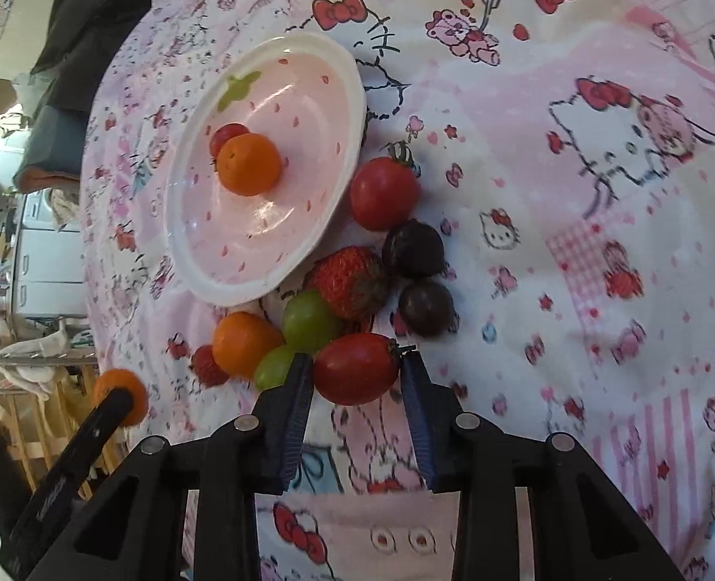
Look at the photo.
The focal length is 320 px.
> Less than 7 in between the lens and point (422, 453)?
Yes
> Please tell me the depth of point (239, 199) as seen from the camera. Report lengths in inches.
8.9 in
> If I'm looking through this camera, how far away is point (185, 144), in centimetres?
23.6 cm
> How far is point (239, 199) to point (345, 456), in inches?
7.5 in
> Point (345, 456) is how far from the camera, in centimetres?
14.5 cm
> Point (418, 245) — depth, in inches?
5.2 in
